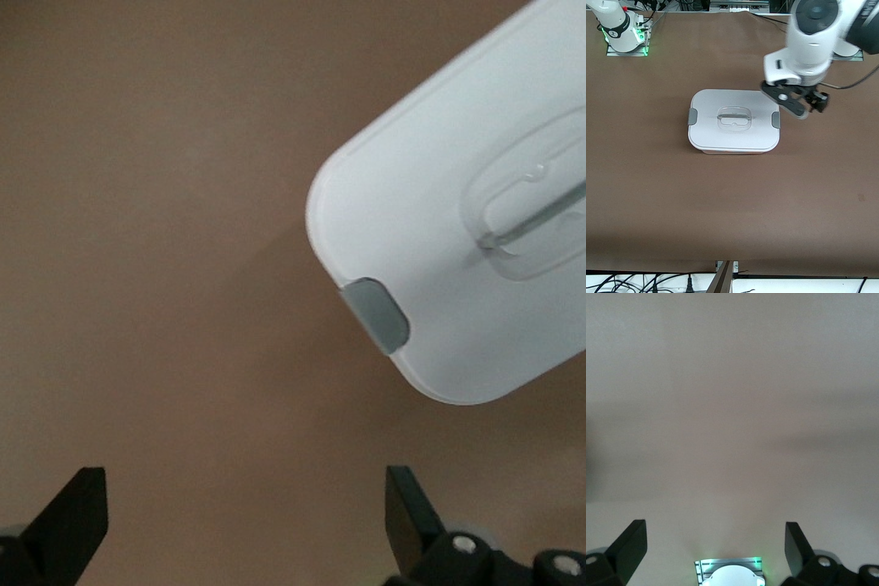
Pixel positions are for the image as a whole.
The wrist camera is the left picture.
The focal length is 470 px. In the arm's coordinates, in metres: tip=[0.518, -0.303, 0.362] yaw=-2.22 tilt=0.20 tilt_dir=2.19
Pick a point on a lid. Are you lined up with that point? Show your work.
Lid: pixel (456, 256)
Spot straight below the gripper: (287, 262)
Offset right in the picture ≈ 0.135 m
Offset up in the picture ≈ 0.032 m
Picture right, in the arm's axes = (cos(yaw), sin(yaw)) = (cos(-2.22), sin(-2.22)) = (-0.605, -0.797)
Picture up, in the arm's axes = (-sin(yaw), cos(yaw)) = (0.797, -0.605)
Move = offset right × picture right + offset up × picture up = 0.135 × (-0.605, -0.797) + 0.032 × (0.797, -0.605) = (-0.056, -0.127) m
New position = tip + move = (0.518, -0.303) + (-0.056, -0.127) = (0.462, -0.430) m
Distance to move = √((-0.056)² + (-0.127)²) = 0.139 m
Lined up (within 0.02 m)? 0.139 ≥ 0.02, so no
